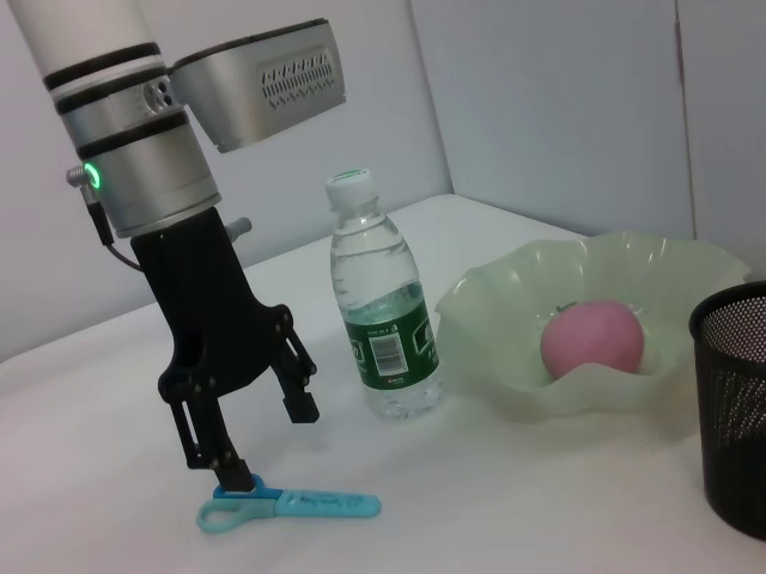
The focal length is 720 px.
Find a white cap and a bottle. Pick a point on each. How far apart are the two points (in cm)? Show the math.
White cap: pixel (350, 190), depth ≈ 46.3 cm
Bottle: pixel (376, 278), depth ≈ 48.2 cm
Offset in the image plane ≈ 5.8 cm
Depth offset = 48.2 − 46.3 = 1.9 cm
Straight-line distance = √(offset in the image plane² + depth offset²) = √(5.8² + 1.9²) = 6.1 cm
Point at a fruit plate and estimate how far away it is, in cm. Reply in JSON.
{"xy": [496, 311], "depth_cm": 57.6}
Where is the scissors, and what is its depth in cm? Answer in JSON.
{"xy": [261, 502], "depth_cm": 46.5}
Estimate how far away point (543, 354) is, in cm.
49.8
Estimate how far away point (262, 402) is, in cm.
59.6
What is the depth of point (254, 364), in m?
0.408
